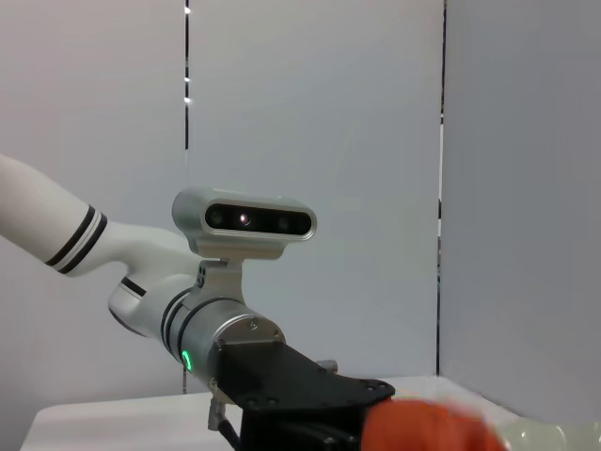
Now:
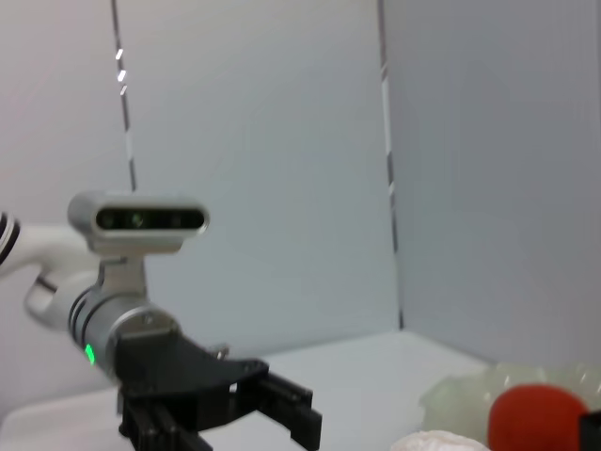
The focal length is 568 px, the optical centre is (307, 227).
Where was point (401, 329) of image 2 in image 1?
[437, 375]
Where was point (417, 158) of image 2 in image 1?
[470, 203]
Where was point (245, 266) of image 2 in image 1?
[284, 293]
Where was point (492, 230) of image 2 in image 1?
[544, 285]
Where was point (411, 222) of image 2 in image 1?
[457, 268]
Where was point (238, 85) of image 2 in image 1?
[298, 114]
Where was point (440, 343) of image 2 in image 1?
[477, 396]
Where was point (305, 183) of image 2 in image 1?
[353, 216]
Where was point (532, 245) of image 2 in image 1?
[587, 305]
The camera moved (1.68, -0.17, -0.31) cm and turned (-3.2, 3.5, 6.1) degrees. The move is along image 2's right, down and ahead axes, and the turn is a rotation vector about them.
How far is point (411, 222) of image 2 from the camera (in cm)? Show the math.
Match in image 1: (457, 268)
Lens distortion: small
With the camera's turn undone = (457, 268) rotated by (3.2, -3.5, -6.1) degrees = (422, 222)
Shift in x = 422 - 411 = 11 px
Pixels from centre = 422 - 307 = 115 px
Depth = (focal length * move right - pixels from centre * move ahead) / shift = (568 * 1.68 - 115 * (-0.31)) / 11 = (954.24 - (-35.65)) / 11 = 989.89 / 11 = 90.0 cm
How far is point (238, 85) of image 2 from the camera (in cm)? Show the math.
Match in image 1: (298, 114)
Lens distortion: small
With the camera's turn undone = (298, 114) rotated by (3.2, -3.5, -6.1) degrees = (249, 84)
Shift in x = 249 - 238 = 11 px
Pixels from centre = 249 - 307 = -58 px
Depth = (focal length * move right - pixels from centre * move ahead) / shift = (568 * 1.68 - (-58) * (-0.31)) / 11 = (954.24 - 17.98) / 11 = 936.26 / 11 = 85.1 cm
